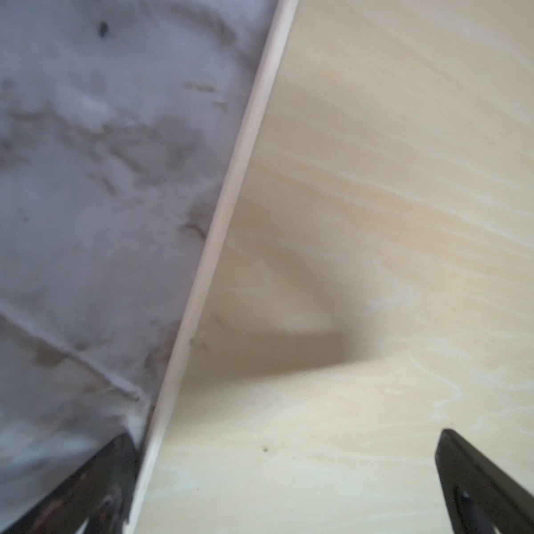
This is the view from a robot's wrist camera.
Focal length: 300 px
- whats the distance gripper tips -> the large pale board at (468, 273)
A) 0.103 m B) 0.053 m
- A
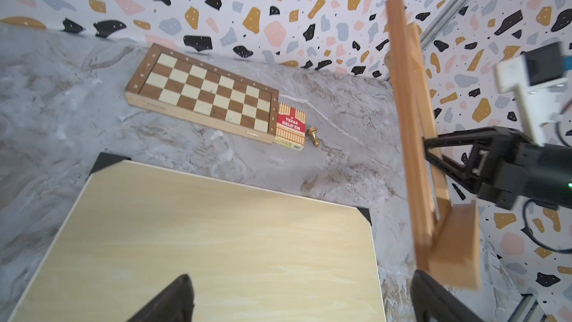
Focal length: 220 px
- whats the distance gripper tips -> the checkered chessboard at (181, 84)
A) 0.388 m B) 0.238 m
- A
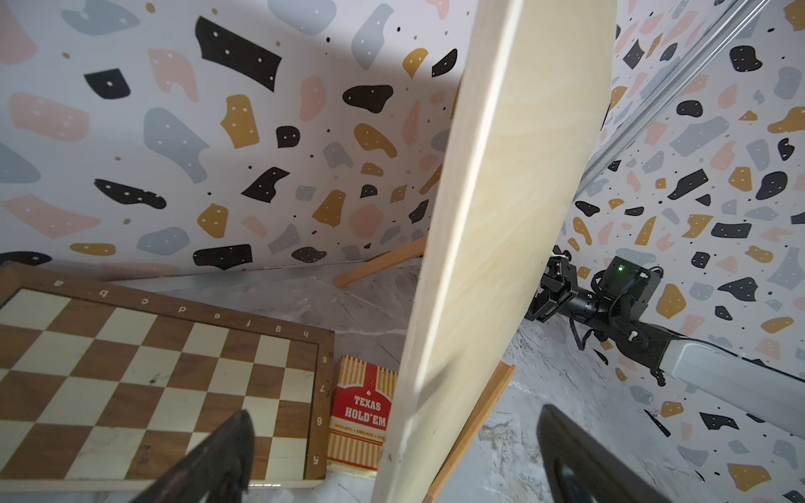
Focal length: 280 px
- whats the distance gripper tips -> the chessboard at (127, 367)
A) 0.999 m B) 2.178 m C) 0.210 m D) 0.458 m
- C
